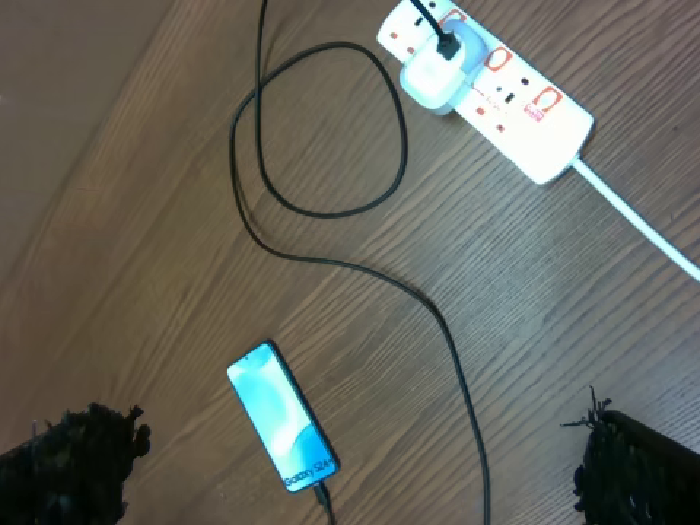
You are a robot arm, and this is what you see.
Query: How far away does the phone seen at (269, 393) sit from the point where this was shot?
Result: Approximately 52.4 cm.
